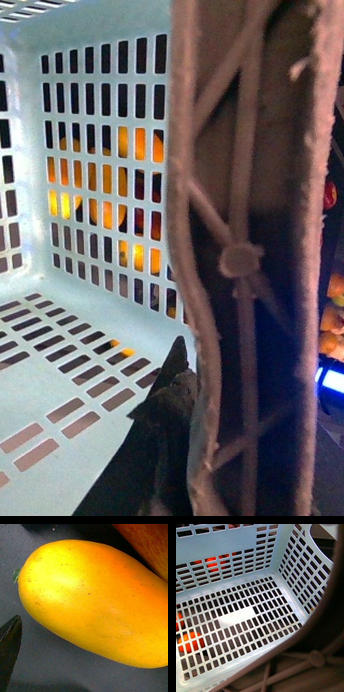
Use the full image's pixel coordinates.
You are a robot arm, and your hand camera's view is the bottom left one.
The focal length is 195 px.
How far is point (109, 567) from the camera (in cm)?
9.6
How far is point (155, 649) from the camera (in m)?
0.097
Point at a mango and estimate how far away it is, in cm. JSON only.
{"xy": [100, 602], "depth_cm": 9.1}
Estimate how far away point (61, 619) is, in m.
0.093
